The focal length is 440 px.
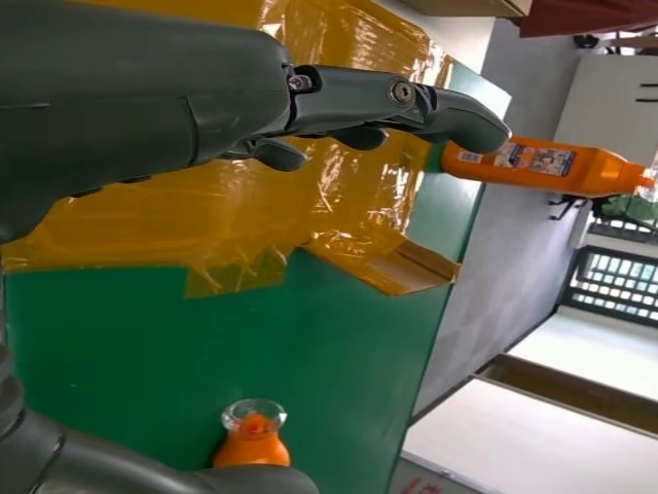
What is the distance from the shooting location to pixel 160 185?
34.0 cm

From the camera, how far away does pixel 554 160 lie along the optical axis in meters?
0.647

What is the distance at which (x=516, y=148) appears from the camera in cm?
65.3

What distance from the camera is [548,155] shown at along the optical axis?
25.53 inches
